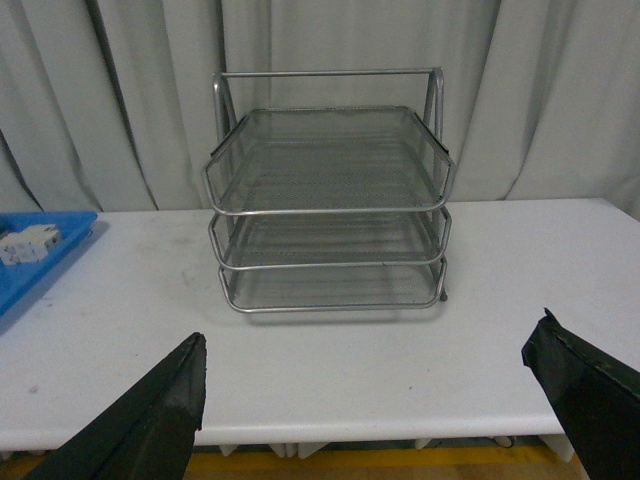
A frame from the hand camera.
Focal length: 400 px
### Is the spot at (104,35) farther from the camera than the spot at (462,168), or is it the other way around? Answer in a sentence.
That's the spot at (462,168).

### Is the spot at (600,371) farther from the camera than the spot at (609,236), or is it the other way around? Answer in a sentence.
That's the spot at (609,236).

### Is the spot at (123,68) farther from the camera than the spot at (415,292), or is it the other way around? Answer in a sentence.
That's the spot at (123,68).

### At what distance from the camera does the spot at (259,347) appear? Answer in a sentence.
That's 45.9 centimetres.

